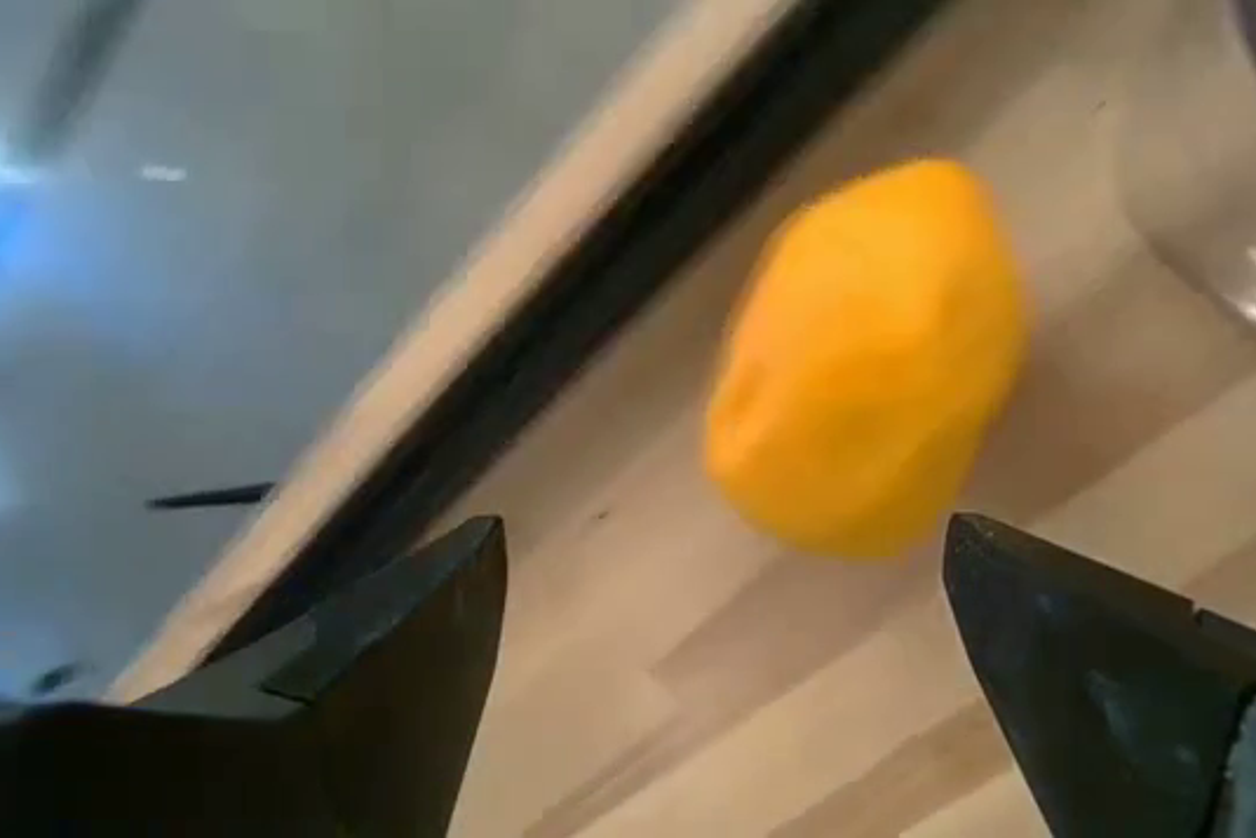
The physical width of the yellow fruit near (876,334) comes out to 4.8 centimetres.
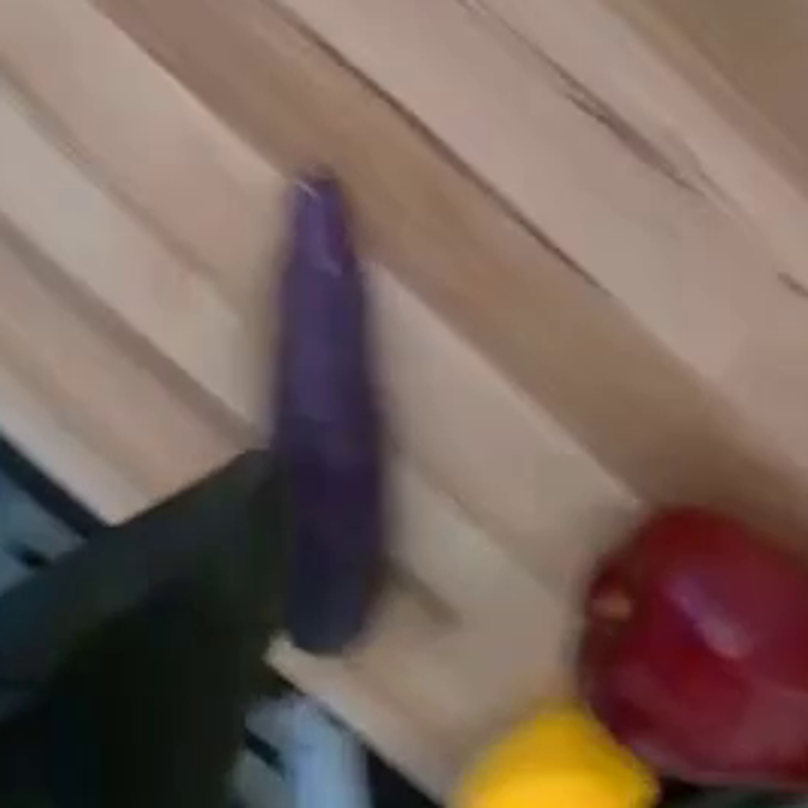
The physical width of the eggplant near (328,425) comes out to 3.2 centimetres.
